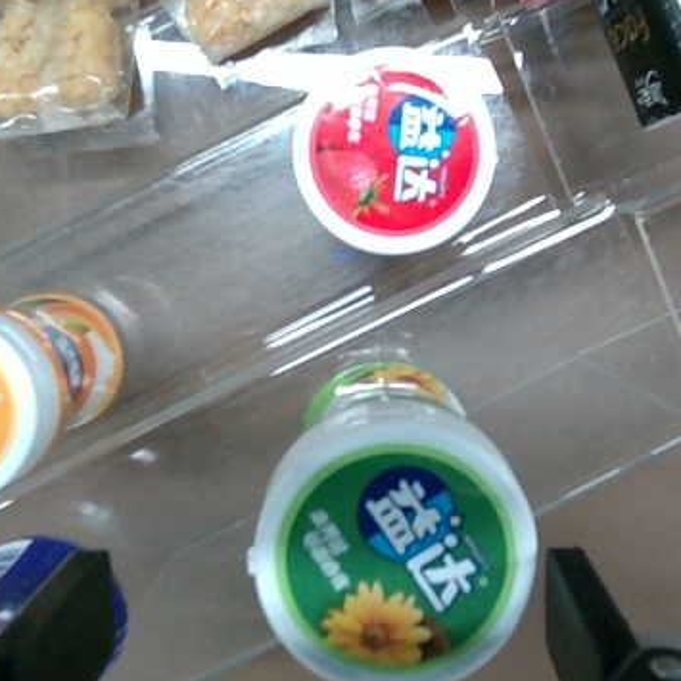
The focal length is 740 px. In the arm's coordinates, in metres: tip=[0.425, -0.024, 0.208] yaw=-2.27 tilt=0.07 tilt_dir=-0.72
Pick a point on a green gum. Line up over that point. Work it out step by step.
Green gum: pixel (394, 553)
Where the gripper would land: (336, 556)
Error right in the picture ~ 0.012 m
Error up in the picture ~ 0.006 m
Picture right, in the arm's axes = (cos(yaw), sin(yaw)) = (cos(-2.27), sin(-2.27)) = (-0.644, -0.765)
Picture up, in the arm's axes = (-sin(yaw), cos(yaw)) = (0.765, -0.644)
Move = error right * picture right + error up * picture up = 0.012 * (-0.644, -0.765) + 0.006 * (0.765, -0.644) = (-0.003, -0.013) m
Target = tip + move = (0.425, -0.024) + (-0.003, -0.013) = (0.422, -0.037) m
Length of the move = sqrt((-0.003)**2 + (-0.013)**2) = 0.013 m
Lined up before moving (within 0.02 m)? 0.013 < 0.02, so yes
